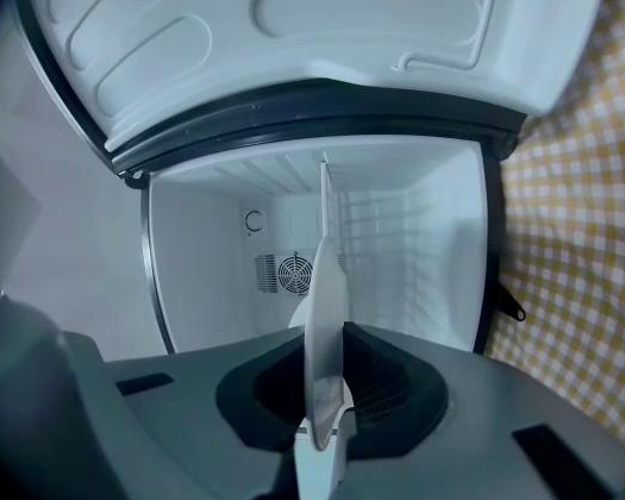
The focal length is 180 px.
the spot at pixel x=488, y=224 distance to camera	5.4 in.
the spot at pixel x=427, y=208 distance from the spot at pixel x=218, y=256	15.5 in.
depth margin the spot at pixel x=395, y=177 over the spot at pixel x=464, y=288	3.1 in.
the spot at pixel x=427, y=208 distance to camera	10.0 in.
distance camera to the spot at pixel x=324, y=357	3.6 in.
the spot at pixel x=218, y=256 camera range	13.5 in.
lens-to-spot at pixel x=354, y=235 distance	14.4 in.
